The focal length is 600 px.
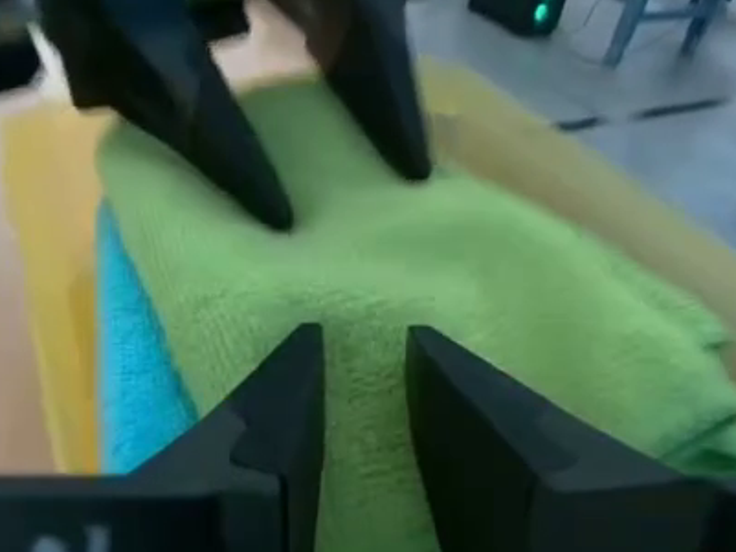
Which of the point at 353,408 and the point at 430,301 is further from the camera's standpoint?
the point at 430,301

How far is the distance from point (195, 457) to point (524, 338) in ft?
0.286

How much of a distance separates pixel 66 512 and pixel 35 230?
0.237 meters

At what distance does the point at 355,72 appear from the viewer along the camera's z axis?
170mm

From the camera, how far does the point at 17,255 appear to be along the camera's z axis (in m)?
0.224

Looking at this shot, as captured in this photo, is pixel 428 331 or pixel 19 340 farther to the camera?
pixel 19 340

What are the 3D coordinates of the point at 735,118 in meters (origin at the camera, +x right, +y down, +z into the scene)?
(1.602, -0.695, 2.707)

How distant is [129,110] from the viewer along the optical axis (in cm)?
15.3

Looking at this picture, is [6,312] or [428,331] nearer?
[428,331]

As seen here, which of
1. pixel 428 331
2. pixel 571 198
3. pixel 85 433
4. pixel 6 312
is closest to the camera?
pixel 428 331

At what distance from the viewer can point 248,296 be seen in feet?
0.408

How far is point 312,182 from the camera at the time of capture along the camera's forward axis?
160 millimetres

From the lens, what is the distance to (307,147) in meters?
0.167

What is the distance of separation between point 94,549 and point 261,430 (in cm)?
3.3

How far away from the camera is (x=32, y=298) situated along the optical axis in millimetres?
208

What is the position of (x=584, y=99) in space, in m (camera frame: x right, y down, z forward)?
(0.933, -0.768, 2.638)

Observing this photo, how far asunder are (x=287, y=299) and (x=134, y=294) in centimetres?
4.4

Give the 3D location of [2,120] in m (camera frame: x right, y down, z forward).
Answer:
(-0.191, -0.082, 0.293)

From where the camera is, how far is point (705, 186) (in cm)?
221.5

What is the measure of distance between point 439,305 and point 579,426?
0.063 metres

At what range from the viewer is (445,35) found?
3.016 metres

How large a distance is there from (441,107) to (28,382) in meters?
0.199

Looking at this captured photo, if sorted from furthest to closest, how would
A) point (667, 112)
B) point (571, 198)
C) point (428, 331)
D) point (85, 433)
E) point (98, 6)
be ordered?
point (667, 112)
point (571, 198)
point (85, 433)
point (98, 6)
point (428, 331)
